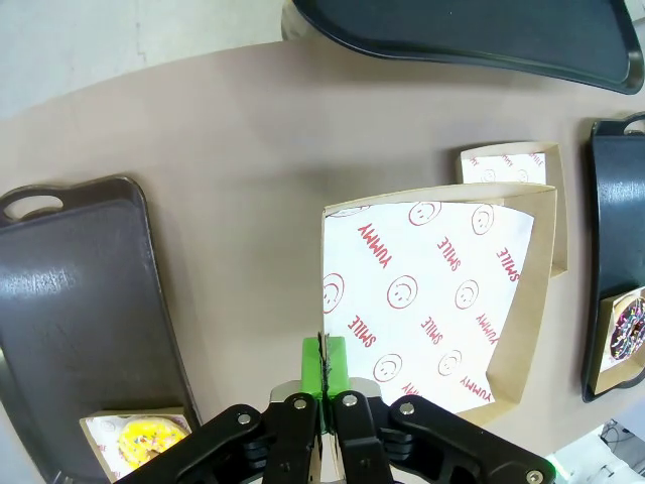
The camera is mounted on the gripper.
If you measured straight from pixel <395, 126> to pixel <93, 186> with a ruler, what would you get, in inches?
11.4 inches
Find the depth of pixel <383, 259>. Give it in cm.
15.7 centimeters
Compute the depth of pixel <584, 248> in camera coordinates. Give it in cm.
37.5 centimeters
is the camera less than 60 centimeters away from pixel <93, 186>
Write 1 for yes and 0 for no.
1
